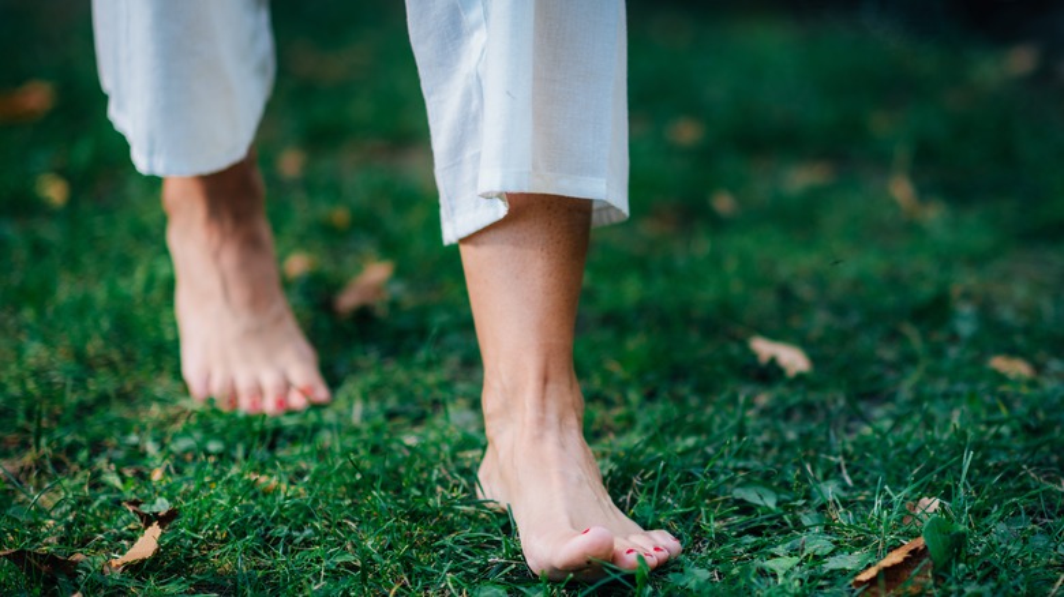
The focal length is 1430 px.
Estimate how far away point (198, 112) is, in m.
1.115
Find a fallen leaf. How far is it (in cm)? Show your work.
Location: (146, 539)
Edges: (117, 571), (169, 509)
Apparent size = sqrt((169 - 117)^2 + (571 - 509)^2) = 81 px
True size ≈ 5.5 cm
Depth = focal length * true size / apparent size = 1430 * 5.5 / 81 = 97.1 cm
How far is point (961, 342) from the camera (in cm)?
130.5
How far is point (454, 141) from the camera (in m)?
0.991
